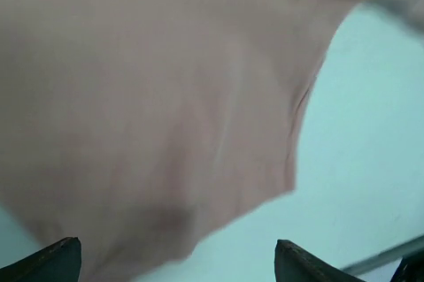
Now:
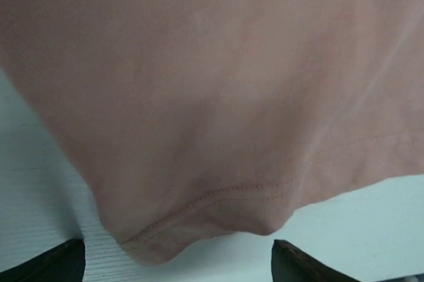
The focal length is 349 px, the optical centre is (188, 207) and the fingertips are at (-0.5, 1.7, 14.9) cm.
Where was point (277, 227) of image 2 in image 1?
[187, 257]
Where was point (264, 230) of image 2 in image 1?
[180, 259]
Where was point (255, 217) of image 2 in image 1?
[171, 249]
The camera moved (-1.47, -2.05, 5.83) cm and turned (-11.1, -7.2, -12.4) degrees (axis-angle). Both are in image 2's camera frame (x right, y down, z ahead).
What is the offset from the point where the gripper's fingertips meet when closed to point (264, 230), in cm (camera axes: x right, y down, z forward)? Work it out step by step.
Same point in image 1: (180, 259)
Lens distortion: small
Without the rotation = (180, 259) rotated by (11.1, 7.2, 12.4) degrees = (220, 193)
Disparity in x = 220 - 264 = -44 px
Pixels from centre = 220 - 188 = 32 px
Depth = (focal length * move right - pixels from centre * move ahead) / disparity = (349 * (-1.47) - 32 * 5.83) / (-44) = (-513.03 - 186.56) / (-44) = -699.59 / (-44) = 15.9 cm
Right of the camera = (x - centre x) * depth / focal length = (264 - 188) * 15.9 / 349 = 3.5 cm
Down from the camera = (y - centre y) * depth / focal length = (230 - 207) * 15.9 / 349 = 1.0 cm
From the fingertips = (right, down, depth) - fingertips = (3.5, 1.0, 15.9) - (-0.5, 1.7, 14.9) = (4.0, -0.7, 1.0) cm
If I closed now, would that point be between the fingertips? maybe
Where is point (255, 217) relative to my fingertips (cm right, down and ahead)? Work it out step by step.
Same point in image 1: (171, 249)
Lens distortion: small
Without the rotation = (171, 249) rotated by (11.1, 7.2, 12.4) degrees = (213, 182)
Disparity in x = 213 - 255 = -42 px
Pixels from centre = 213 - 188 = 25 px
Depth = (focal length * move right - pixels from centre * move ahead) / disparity = (349 * (-1.47) - 25 * 5.83) / (-42) = (-513.03 - 145.75) / (-42) = -658.78 / (-42) = 15.7 cm
Right of the camera = (x - centre x) * depth / focal length = (255 - 188) * 15.7 / 349 = 3.0 cm
Down from the camera = (y - centre y) * depth / focal length = (217 - 207) * 15.7 / 349 = 0.4 cm
From the fingertips = (right, down, depth) - fingertips = (3.0, 0.4, 15.7) - (-0.5, 1.7, 14.9) = (3.5, -1.3, 0.8) cm
If I closed now, would that point be between the fingertips? maybe
